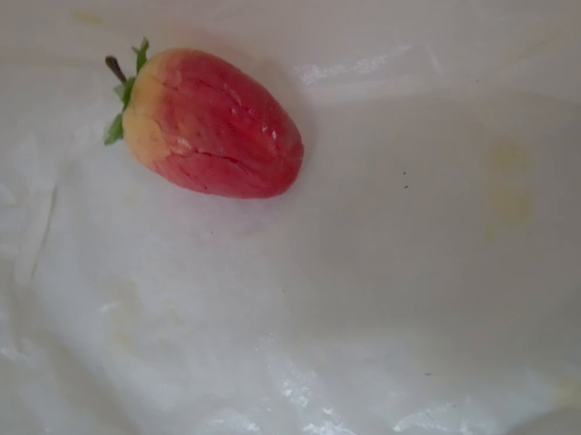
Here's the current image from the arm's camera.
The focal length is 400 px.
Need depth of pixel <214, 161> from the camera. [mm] 154
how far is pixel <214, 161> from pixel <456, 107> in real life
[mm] 108
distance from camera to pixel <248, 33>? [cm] 20.8
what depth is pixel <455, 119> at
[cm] 17.8
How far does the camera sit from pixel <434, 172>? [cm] 17.4
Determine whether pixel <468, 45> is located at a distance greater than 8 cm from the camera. Yes
